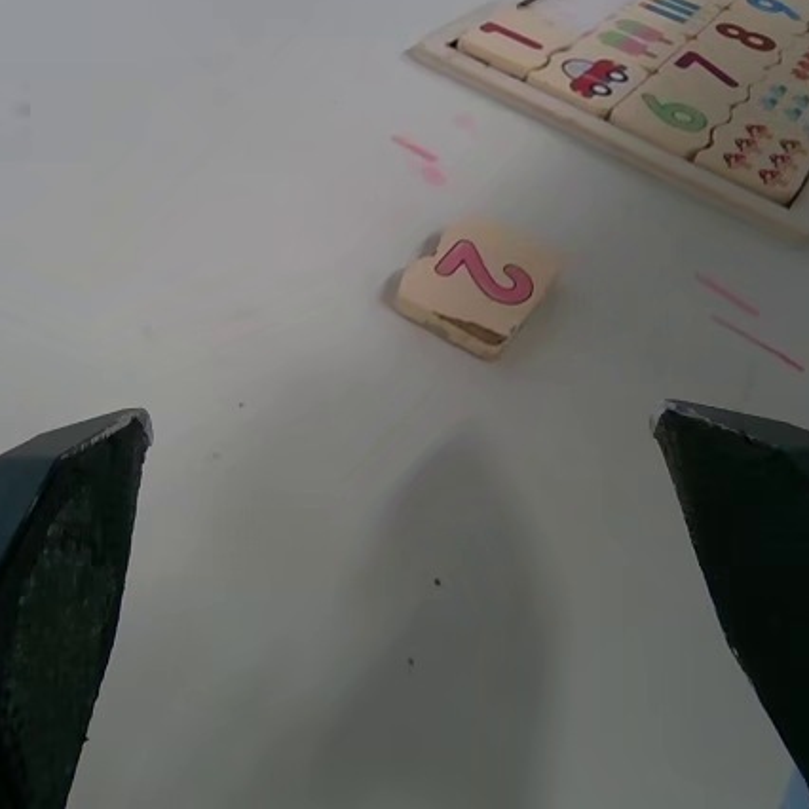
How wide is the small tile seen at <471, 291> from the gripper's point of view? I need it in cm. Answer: ~2.6 centimeters
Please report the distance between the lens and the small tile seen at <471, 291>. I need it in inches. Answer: ~6.5 inches
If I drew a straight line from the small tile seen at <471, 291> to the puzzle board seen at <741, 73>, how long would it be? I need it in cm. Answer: ~15.5 centimeters
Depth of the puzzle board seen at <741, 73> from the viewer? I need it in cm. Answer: ~24.7 centimeters
